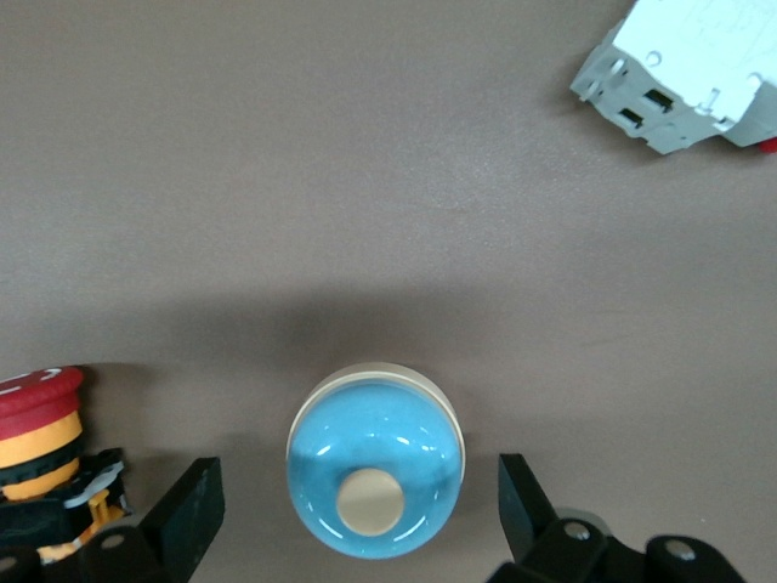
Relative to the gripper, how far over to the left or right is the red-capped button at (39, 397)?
Left 10.3 centimetres.
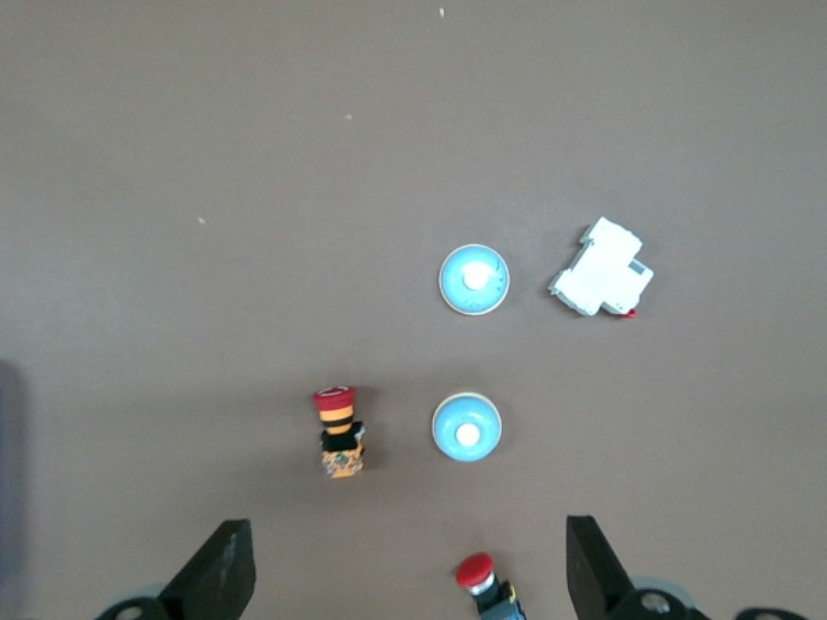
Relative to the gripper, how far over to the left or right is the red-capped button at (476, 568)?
Right 4.3 centimetres.
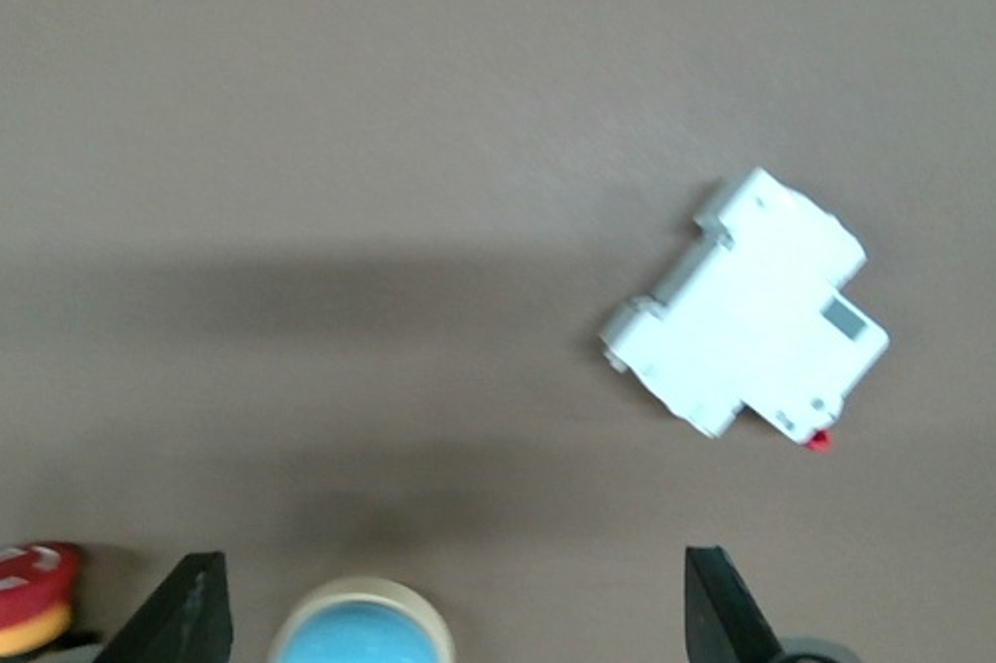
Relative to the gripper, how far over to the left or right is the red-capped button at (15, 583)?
Left 15.2 centimetres.
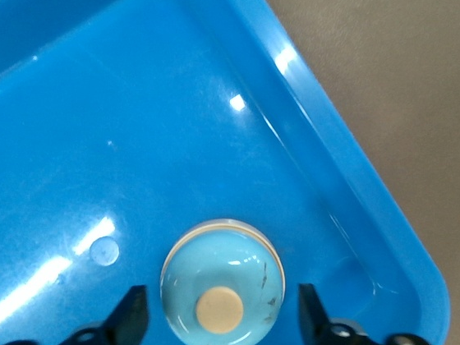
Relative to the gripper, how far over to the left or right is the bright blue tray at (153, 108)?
Left 3.8 centimetres.
